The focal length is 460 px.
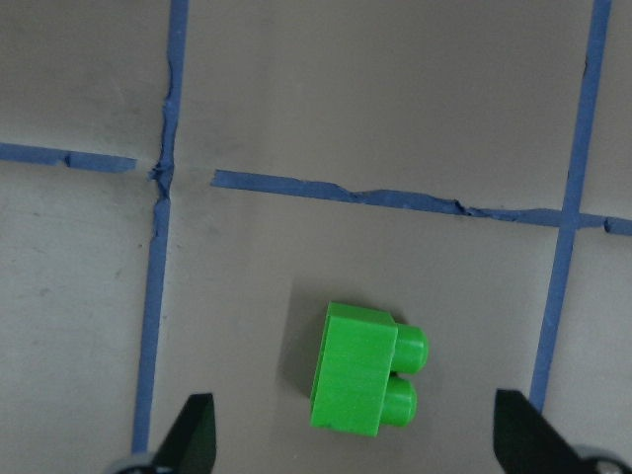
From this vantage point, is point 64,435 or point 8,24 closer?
point 8,24

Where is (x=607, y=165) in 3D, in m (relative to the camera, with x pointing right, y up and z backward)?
(0.168, 0.042, -0.266)

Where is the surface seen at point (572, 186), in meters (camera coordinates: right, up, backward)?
(0.148, 0.030, -0.267)

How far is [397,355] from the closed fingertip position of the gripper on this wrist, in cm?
9.7

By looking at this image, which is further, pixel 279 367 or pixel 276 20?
pixel 279 367

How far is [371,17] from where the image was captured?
25.7cm

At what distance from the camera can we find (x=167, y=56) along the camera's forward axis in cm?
26.1

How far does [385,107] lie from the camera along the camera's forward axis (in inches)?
10.35

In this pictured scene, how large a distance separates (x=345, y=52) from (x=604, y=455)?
0.294 m

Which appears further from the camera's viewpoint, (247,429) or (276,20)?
(247,429)

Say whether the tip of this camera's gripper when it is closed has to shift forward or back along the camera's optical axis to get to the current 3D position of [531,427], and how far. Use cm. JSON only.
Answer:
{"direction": "back", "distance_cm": 4.0}

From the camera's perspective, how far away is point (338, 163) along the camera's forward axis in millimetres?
267

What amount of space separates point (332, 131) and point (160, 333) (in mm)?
159

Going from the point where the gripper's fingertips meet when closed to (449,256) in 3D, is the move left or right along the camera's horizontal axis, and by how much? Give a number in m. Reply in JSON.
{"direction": "right", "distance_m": 0.066}

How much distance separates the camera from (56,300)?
27.9 centimetres

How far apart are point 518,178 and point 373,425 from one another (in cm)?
16.3

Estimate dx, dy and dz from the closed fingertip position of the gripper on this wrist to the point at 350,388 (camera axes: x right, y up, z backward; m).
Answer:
(0.005, -0.024, -0.088)

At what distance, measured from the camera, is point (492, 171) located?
0.875ft

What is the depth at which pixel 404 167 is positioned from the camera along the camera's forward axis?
0.267 m

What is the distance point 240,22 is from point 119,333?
197 mm

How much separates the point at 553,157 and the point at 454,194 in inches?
2.37

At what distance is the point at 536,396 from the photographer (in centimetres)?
28.2

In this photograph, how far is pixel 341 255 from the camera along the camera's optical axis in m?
0.273

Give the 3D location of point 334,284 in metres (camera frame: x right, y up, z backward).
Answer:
(0.010, -0.029, -0.275)

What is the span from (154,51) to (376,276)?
18.2 cm
